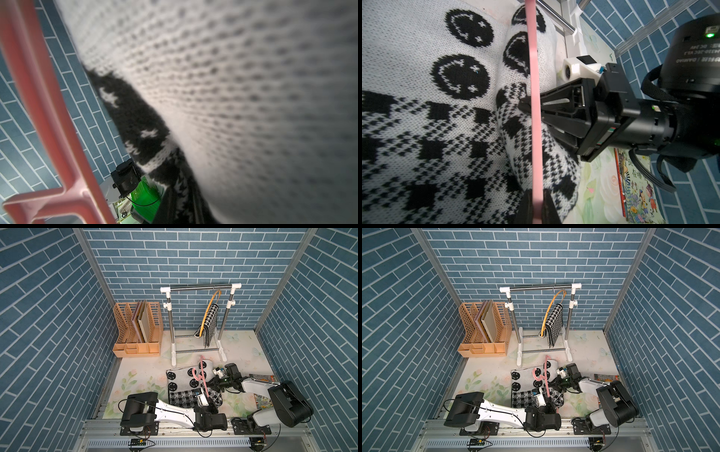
| real distance point (510, 180) to point (390, 25) | 8.0 inches. |
| distance from point (389, 92) to point (630, 217) | 17.8 inches. |
| deeper object, point (488, 57) vs point (510, 180) | Point (488, 57). |
| nearer to lens (point (389, 92) / point (630, 217)) | Point (389, 92). |
| depth of point (633, 137) | 4.6 inches. |
